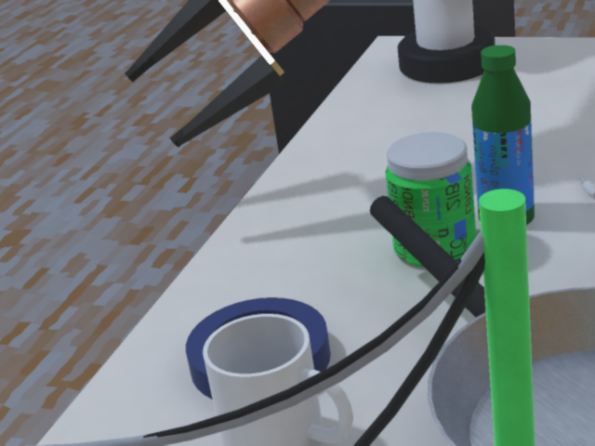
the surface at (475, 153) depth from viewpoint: 1.02 m
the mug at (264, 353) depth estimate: 0.82 m
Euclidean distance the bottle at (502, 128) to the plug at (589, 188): 0.14 m
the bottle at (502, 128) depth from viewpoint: 0.99 m
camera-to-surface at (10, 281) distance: 2.50 m
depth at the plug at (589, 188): 1.07 m
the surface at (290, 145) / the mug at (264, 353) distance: 0.48 m
